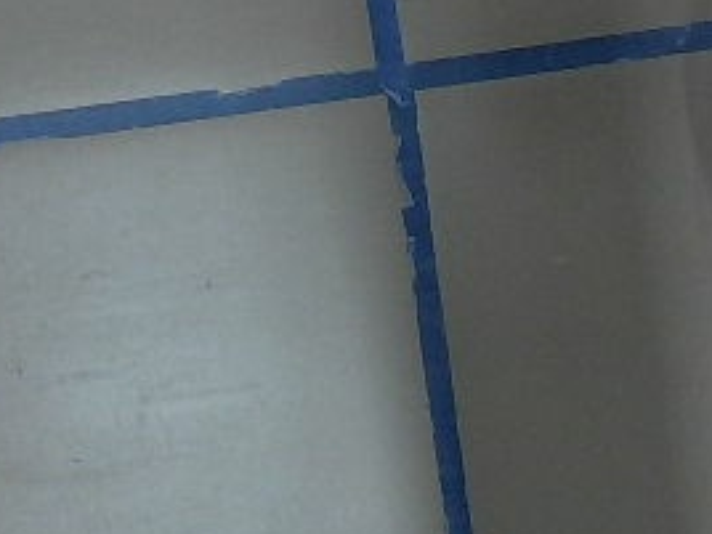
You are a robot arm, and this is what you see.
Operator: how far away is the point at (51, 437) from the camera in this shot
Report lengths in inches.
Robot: ~18.3 inches
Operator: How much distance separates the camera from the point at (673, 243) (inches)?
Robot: ~17.8 inches
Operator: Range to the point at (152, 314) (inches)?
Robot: ~18.0 inches
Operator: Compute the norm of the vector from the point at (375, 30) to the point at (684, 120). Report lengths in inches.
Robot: ~4.6 inches
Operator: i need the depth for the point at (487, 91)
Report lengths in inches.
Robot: ~17.4 inches
